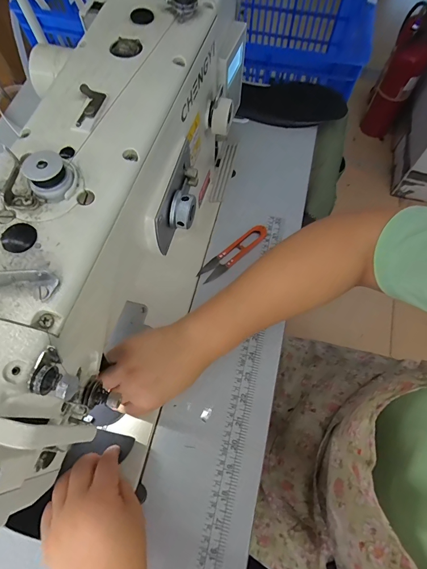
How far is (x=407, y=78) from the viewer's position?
1643 mm

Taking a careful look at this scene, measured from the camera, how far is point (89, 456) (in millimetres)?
326

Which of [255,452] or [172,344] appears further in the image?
[255,452]

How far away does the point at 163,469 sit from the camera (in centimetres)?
35.7

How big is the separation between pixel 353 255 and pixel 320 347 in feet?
1.102

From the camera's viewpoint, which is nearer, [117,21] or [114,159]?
[114,159]

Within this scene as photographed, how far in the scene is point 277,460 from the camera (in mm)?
519

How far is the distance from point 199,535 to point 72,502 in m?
0.139

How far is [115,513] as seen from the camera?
0.278m

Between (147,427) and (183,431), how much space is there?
4.1cm

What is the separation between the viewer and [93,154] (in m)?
0.234

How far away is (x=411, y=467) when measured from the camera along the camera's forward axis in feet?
0.899

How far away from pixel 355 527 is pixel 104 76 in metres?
0.448

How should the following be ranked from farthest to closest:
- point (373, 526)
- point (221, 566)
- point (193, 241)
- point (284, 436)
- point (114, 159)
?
point (284, 436) > point (193, 241) > point (221, 566) > point (373, 526) > point (114, 159)

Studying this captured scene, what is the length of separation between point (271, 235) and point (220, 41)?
241 mm

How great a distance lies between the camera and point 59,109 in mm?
251

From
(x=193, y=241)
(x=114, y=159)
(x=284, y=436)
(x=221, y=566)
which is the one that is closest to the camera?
(x=114, y=159)

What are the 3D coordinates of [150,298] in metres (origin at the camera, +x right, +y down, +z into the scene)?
(-0.084, 0.019, 0.433)

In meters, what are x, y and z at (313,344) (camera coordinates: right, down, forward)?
(0.188, 0.113, 0.608)

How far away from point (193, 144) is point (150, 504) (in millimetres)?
391

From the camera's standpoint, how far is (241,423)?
37.6 cm

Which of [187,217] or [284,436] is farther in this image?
[284,436]

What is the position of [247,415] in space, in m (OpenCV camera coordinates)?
(0.040, 0.154, 0.380)
